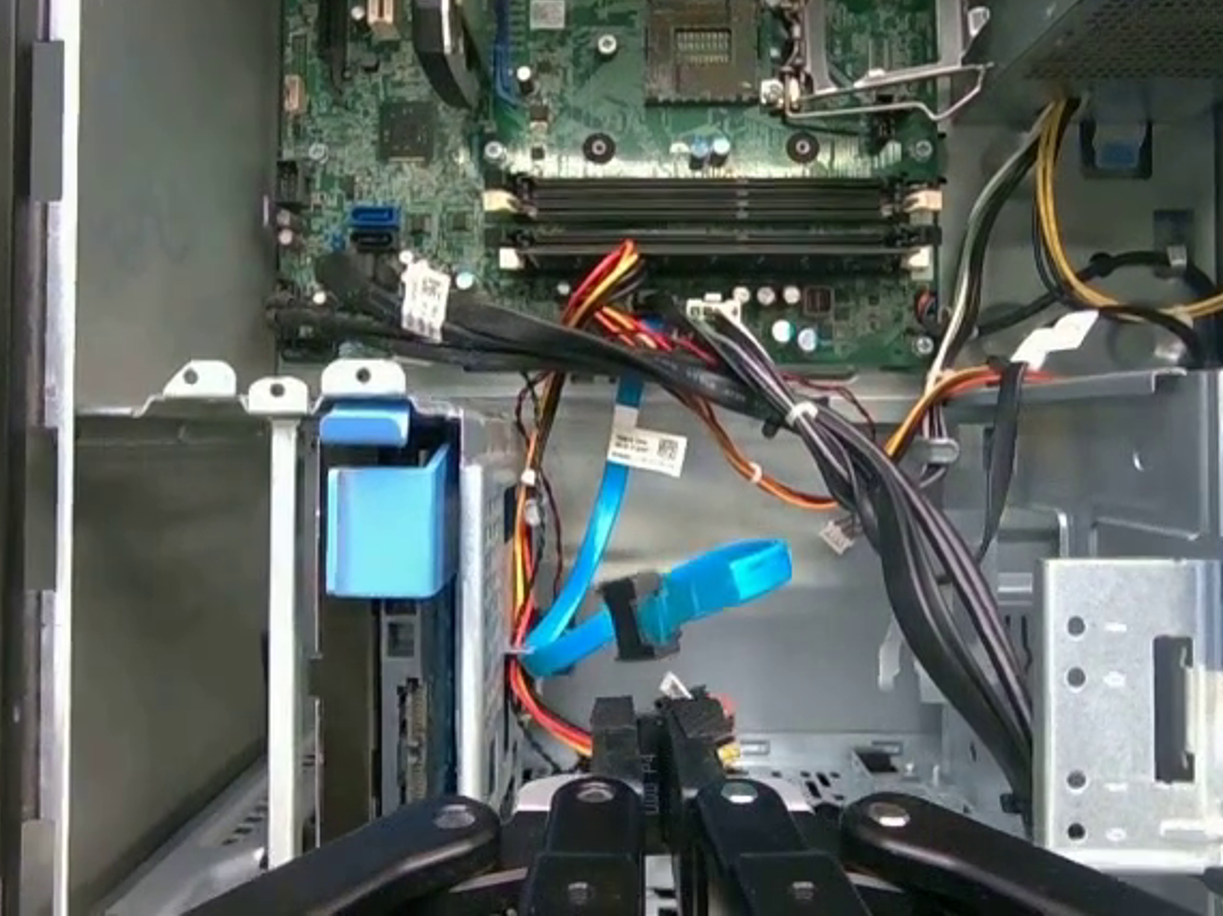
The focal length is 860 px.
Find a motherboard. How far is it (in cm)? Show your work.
Location: (539, 78)
Endpoints: (284, 129), (936, 129)
Size in pixels = 936 - 284 = 652 px
Real size ≈ 24.1 cm
Distance from the camera = focal length × real size / size in pixels = 860 × 24.1 / 652 = 31.8 cm
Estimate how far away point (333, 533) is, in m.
0.172
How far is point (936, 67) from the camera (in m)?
0.289
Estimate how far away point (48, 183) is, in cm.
16.5
